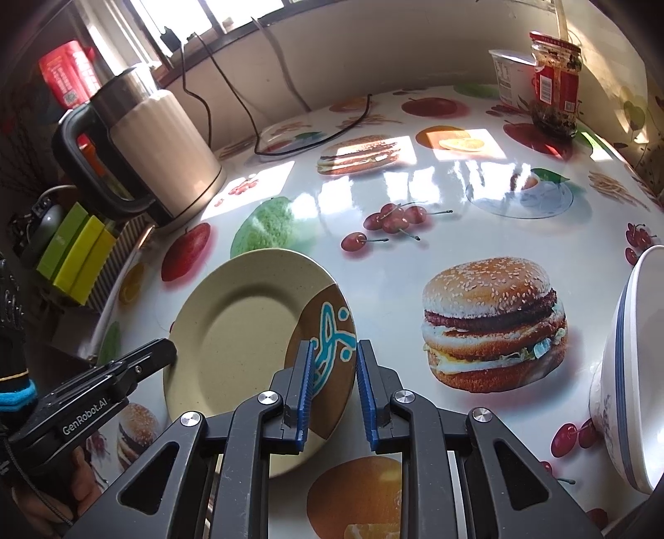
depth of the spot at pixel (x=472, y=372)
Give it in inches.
4.5 in.

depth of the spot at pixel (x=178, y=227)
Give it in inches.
12.0 in.

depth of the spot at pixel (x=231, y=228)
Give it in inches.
9.9 in.

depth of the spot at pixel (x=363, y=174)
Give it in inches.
9.0 in.

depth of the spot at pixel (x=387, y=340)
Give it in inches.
5.5 in.

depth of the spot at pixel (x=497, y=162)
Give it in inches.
7.3 in.

